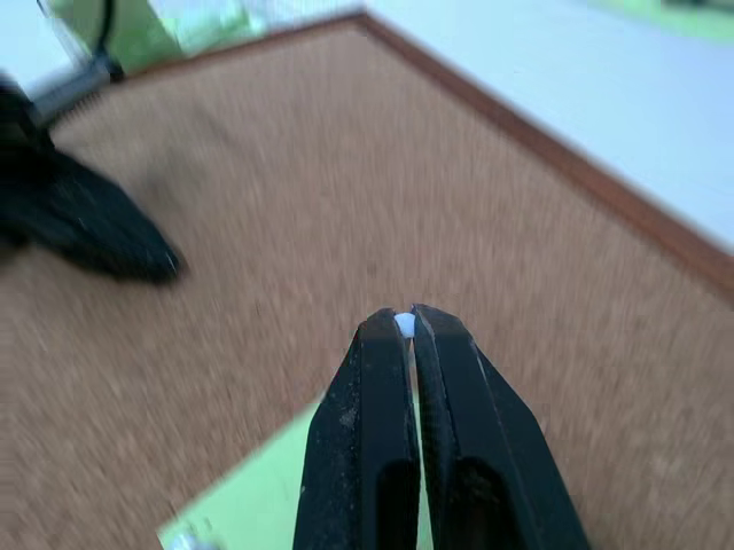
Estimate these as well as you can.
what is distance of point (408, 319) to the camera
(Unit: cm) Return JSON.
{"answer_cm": 9.5}
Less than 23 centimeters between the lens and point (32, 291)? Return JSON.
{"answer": true}
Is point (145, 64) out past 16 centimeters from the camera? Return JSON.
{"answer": true}
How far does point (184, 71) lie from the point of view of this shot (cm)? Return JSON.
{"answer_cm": 28.3}
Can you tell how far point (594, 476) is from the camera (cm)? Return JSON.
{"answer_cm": 11.6}
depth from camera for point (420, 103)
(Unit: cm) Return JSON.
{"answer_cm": 24.2}
